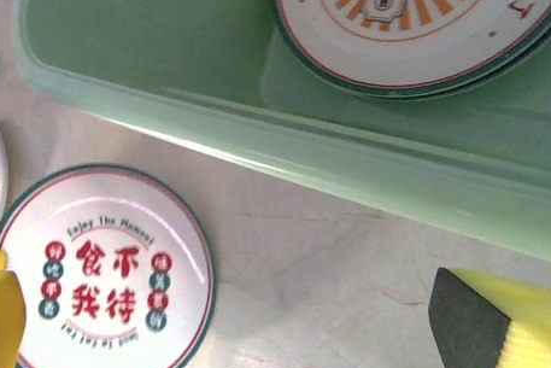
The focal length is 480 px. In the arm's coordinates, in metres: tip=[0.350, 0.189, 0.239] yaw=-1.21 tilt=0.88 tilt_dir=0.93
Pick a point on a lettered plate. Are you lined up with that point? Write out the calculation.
Lettered plate: pixel (109, 252)
Spot straight below the gripper: (438, 254)
Gap right in the image ~ -0.243 m
Gap up in the image ~ 0.000 m
Image right, in the arm's axes = (cos(yaw), sin(yaw)) = (cos(-1.21), sin(-1.21)) = (0.353, -0.936)
Image up, in the arm's axes = (-sin(yaw), cos(yaw)) = (0.936, 0.353)
Move = gap right * image right + gap up * image up = -0.243 * (0.353, -0.936) + 0.000 * (0.936, 0.353) = (-0.086, 0.227) m
Goal = tip + move = (0.350, 0.189) + (-0.086, 0.227) = (0.264, 0.416) m
Length of the move = sqrt((-0.086)**2 + 0.227**2) = 0.243 m
Lined up (within 0.02 m)? 0.243 >= 0.02, so no
